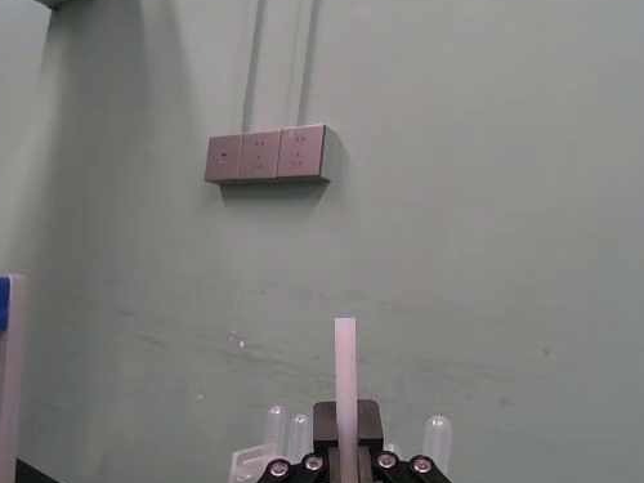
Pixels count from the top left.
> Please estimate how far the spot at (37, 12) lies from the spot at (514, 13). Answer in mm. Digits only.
1447
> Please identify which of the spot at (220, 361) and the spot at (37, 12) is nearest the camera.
spot at (220, 361)
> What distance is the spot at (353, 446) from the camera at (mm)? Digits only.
153
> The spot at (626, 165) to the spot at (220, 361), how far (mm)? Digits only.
692
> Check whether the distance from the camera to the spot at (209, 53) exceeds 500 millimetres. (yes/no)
Yes.
